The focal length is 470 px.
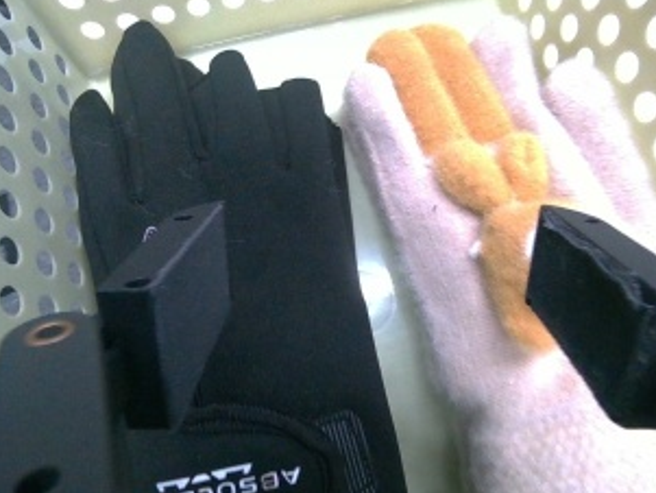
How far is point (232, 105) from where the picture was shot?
173 millimetres

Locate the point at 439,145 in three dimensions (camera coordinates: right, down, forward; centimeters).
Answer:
(3.8, -3.4, 15.8)

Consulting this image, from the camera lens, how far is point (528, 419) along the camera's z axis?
12.5 cm

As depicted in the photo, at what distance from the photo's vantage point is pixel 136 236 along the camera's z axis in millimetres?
161

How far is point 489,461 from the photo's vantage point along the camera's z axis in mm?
129

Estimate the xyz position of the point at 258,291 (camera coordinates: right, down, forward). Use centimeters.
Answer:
(-2.2, 1.4, 14.9)

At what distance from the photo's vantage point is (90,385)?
0.201 feet

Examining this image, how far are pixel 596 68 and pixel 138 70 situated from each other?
168 millimetres

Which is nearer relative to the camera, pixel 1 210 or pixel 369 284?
pixel 1 210

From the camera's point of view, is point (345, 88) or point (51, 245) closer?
point (51, 245)

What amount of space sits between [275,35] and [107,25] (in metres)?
0.069

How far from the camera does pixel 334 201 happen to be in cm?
16.3

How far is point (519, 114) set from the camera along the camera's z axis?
161 mm

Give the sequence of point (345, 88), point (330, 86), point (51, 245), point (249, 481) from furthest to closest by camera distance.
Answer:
point (330, 86)
point (345, 88)
point (51, 245)
point (249, 481)

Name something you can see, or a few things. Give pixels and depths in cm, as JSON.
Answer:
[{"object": "black glove", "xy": [249, 271], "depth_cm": 15.1}, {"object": "pink-and-orange glove", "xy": [497, 258], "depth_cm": 13.0}]

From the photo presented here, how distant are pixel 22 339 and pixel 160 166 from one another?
108mm

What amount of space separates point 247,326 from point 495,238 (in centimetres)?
7.7

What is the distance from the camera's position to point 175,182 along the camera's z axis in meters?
0.166
